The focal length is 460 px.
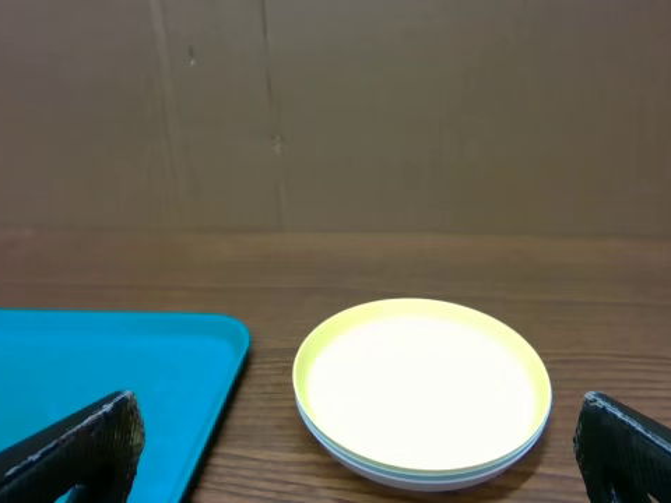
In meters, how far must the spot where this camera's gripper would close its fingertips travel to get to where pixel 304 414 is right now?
0.216

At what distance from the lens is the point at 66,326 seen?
1.472 ft

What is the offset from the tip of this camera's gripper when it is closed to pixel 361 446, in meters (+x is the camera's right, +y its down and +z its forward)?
(0.013, 0.095, 0.204)

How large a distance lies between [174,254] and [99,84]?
248 millimetres

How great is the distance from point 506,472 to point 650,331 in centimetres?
22.2

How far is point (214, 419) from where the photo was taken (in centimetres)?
31.5

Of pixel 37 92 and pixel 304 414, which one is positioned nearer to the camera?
pixel 304 414

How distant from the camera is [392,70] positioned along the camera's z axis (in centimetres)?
54.8

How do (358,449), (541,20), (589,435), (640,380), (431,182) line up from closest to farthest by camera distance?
(589,435) → (358,449) → (640,380) → (541,20) → (431,182)

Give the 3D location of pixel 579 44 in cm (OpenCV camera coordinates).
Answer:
(27.9, -23.7, 50.1)

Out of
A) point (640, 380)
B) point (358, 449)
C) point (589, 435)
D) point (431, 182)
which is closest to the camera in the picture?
point (589, 435)

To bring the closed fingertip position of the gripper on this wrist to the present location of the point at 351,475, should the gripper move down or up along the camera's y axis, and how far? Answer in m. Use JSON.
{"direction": "down", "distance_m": 0.108}

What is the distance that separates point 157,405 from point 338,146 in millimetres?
383

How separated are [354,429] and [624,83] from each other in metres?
0.497

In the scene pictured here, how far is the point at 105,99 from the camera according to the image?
0.618 meters

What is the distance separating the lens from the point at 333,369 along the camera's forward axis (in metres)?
0.362

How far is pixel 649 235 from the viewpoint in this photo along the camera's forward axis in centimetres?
57.5

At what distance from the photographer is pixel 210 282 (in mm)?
526

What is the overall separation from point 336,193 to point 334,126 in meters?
0.091

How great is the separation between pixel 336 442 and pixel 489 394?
0.129 metres

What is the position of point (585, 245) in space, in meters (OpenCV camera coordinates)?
(0.316, -0.008, 0.557)

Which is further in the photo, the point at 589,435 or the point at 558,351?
the point at 558,351

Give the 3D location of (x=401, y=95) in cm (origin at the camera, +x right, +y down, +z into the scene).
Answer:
(8.3, -19.4, 55.9)

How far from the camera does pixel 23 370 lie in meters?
0.400

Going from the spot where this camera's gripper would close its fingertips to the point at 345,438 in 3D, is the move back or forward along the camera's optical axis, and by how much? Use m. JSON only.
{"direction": "forward", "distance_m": 0.210}

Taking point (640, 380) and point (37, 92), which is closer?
point (640, 380)

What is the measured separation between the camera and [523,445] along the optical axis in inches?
10.51
